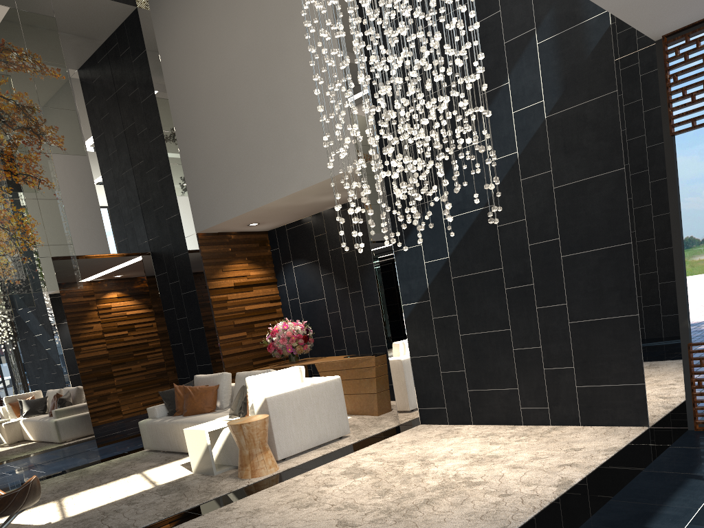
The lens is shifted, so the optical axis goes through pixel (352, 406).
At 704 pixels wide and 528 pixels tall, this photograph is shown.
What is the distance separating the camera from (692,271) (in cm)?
434

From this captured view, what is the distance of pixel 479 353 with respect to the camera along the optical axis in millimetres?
5734

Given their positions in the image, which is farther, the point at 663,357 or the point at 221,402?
the point at 221,402

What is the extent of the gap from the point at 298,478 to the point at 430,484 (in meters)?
1.30

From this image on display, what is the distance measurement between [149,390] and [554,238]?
9.64 metres

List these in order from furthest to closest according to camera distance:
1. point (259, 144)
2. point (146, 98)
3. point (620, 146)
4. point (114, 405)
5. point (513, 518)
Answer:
point (114, 405)
point (146, 98)
point (259, 144)
point (620, 146)
point (513, 518)

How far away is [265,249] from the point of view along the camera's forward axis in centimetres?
934

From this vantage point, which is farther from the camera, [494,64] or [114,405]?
[114,405]

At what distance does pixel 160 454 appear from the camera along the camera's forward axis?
7.32 m

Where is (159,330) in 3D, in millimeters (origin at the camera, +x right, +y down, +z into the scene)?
(-3173, -1256, 9789)

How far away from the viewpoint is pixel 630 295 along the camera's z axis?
4673 mm

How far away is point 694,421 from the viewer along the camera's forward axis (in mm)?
4463

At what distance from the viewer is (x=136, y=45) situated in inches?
331

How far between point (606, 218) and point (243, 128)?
4.68 meters

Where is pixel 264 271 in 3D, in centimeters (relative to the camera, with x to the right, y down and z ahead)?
(-138, -213, 932)

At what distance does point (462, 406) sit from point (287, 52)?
433 cm

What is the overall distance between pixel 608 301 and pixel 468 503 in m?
2.24

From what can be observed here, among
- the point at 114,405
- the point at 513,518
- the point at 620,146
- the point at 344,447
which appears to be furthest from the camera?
the point at 114,405

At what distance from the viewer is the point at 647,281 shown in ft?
15.0

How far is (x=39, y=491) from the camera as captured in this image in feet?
14.8

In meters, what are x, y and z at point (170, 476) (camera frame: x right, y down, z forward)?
(-1.84, 0.71, 6.04)

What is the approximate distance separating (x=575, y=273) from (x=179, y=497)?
386cm

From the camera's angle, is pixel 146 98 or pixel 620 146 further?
pixel 146 98
